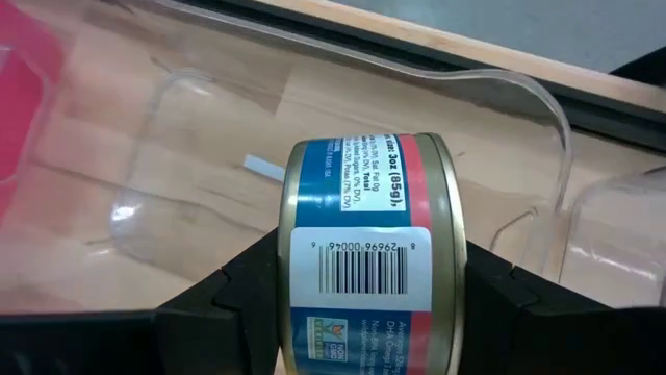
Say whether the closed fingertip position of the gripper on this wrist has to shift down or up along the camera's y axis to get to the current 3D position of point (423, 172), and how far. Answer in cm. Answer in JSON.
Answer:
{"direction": "up", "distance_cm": 2.2}

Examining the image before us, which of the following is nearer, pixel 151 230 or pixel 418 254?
pixel 418 254

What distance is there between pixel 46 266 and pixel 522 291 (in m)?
0.324

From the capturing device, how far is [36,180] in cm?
26.3

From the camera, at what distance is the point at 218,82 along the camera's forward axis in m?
0.251

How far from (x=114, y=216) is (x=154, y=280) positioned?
2.28 inches

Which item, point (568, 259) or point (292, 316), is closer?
point (292, 316)

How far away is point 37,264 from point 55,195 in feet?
0.179

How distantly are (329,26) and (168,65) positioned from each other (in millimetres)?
128

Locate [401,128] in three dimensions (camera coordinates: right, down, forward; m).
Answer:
(0.049, -0.039, 0.237)

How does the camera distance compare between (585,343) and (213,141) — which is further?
(213,141)

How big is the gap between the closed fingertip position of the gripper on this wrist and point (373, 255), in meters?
0.030

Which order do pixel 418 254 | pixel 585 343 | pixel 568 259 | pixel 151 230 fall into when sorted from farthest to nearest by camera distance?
pixel 151 230
pixel 568 259
pixel 418 254
pixel 585 343

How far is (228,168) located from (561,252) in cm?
23.6

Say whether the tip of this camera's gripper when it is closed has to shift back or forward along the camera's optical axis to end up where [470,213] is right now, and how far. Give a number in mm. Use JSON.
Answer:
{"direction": "forward", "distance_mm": 121}

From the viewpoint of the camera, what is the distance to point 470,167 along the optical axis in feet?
0.758

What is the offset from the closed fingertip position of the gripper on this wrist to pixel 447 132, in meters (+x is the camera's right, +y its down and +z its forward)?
(0.070, -0.054, 0.124)

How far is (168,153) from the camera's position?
0.830 ft

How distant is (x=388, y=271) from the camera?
0.258 ft

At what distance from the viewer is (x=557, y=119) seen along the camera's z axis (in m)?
0.223

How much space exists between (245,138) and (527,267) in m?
0.214

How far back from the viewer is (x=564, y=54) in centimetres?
23.7

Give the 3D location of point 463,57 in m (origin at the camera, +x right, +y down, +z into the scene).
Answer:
(0.086, -0.082, 0.218)

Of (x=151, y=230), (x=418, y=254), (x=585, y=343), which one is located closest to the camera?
(x=585, y=343)

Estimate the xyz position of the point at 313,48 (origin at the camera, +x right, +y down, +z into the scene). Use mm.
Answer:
(-12, -96, 239)

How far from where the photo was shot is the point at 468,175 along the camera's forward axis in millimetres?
231

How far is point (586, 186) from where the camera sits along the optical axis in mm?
223
